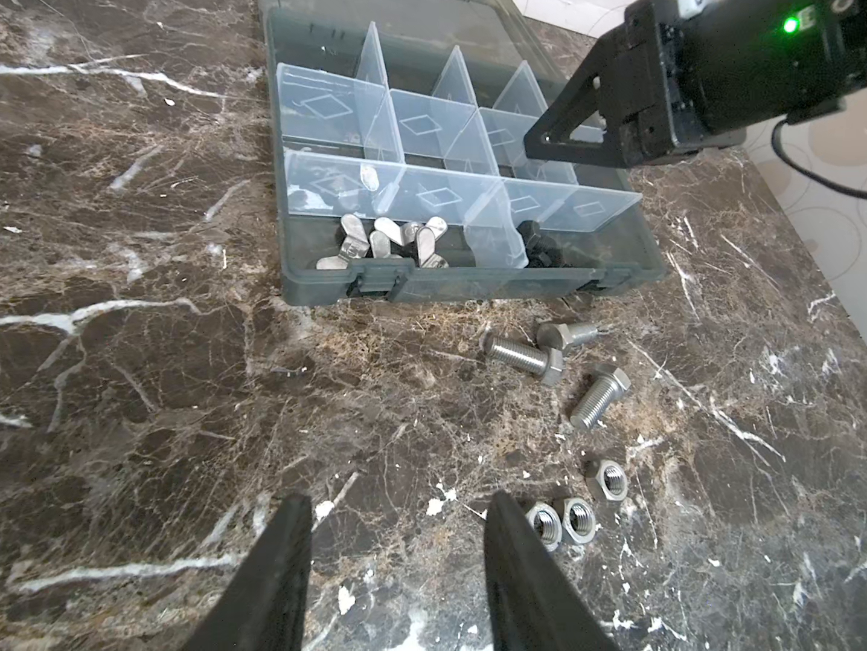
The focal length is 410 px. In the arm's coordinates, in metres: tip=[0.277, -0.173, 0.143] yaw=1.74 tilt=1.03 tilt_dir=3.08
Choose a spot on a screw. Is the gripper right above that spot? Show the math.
Screw: at (613, 382)
Going straight down, the gripper lands at: (300, 525)
Error right in the image ≈ 0.210 m
Error up in the image ≈ 0.085 m
Image right, in the arm's axes = (cos(yaw), sin(yaw)) = (cos(1.74), sin(1.74)) = (-0.168, 0.986)
Image up, in the arm's axes = (-sin(yaw), cos(yaw)) = (-0.986, -0.168)
Move = error right * image right + error up * image up = 0.210 * (-0.168, 0.986) + 0.085 * (-0.986, -0.168) = (-0.119, 0.193) m
Goal = tip + move = (0.277, -0.173) + (-0.119, 0.193) = (0.158, 0.020) m
Distance to move = sqrt((-0.119)^2 + 0.193^2) = 0.227 m
Lined up (within 0.02 m)? 0.227 >= 0.02, so no
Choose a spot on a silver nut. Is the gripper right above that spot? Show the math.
Silver nut: at (548, 516)
Going straight down, the gripper lands at: (300, 525)
Error right in the image ≈ 0.145 m
Error up in the image ≈ 0.006 m
Image right, in the arm's axes = (cos(yaw), sin(yaw)) = (cos(1.74), sin(1.74)) = (-0.168, 0.986)
Image up, in the arm's axes = (-sin(yaw), cos(yaw)) = (-0.986, -0.168)
Move = error right * image right + error up * image up = 0.145 * (-0.168, 0.986) + 0.006 * (-0.986, -0.168) = (-0.030, 0.142) m
Goal = tip + move = (0.277, -0.173) + (-0.030, 0.142) = (0.247, -0.031) m
Distance to move = sqrt((-0.030)^2 + 0.142^2) = 0.145 m
Lined up (within 0.02 m)? 0.145 >= 0.02, so no
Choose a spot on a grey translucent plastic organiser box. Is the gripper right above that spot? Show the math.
Grey translucent plastic organiser box: at (335, 110)
Going straight down, the gripper lands at: (300, 525)
Error right in the image ≈ -0.010 m (measured parallel to the ground, though from here the point appears right of the landing spot)
Error up in the image ≈ 0.239 m
Image right, in the arm's axes = (cos(yaw), sin(yaw)) = (cos(1.74), sin(1.74)) = (-0.168, 0.986)
Image up, in the arm's axes = (-sin(yaw), cos(yaw)) = (-0.986, -0.168)
Move = error right * image right + error up * image up = -0.010 * (-0.168, 0.986) + 0.239 * (-0.986, -0.168) = (-0.234, -0.050) m
Goal = tip + move = (0.277, -0.173) + (-0.234, -0.050) = (0.043, -0.223) m
Distance to move = sqrt((-0.234)^2 + (-0.050)^2) = 0.239 m
Lined up (within 0.02 m)? 0.239 >= 0.02, so no
